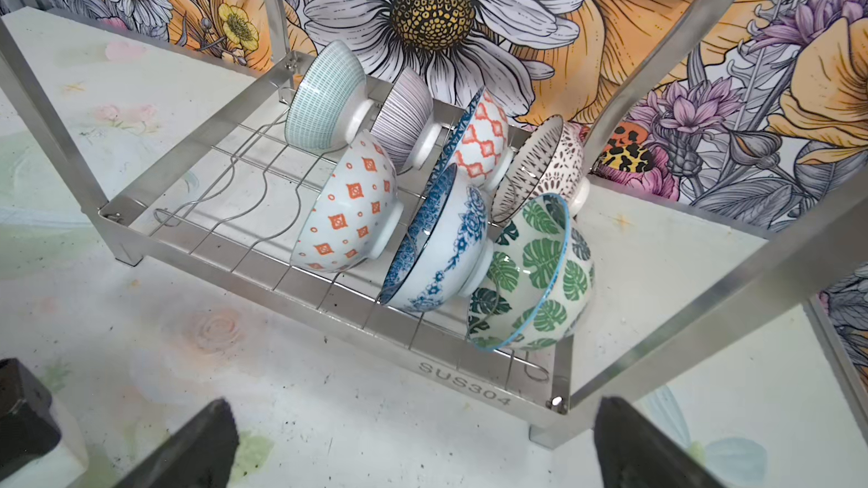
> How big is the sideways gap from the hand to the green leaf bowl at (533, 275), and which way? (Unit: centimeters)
right 11 cm
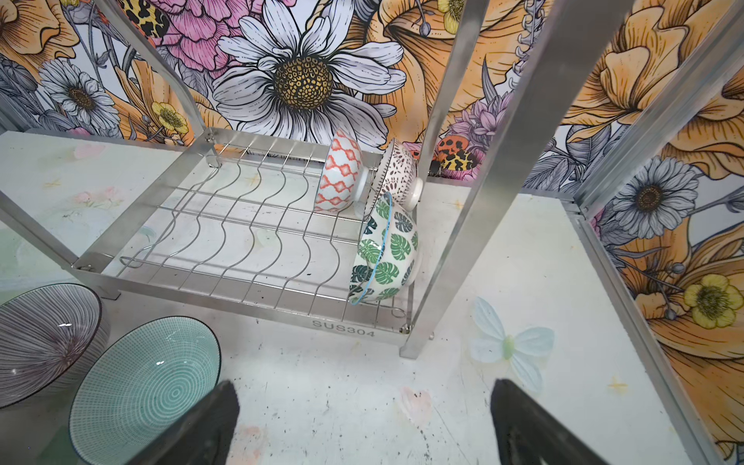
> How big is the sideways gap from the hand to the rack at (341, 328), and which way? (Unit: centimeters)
left 2 cm
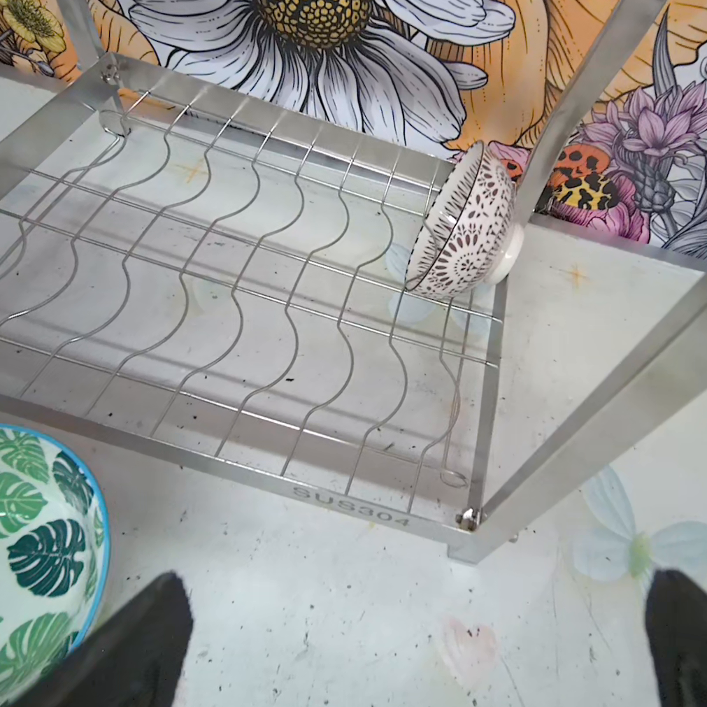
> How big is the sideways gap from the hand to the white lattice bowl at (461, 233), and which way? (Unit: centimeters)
right 3 cm
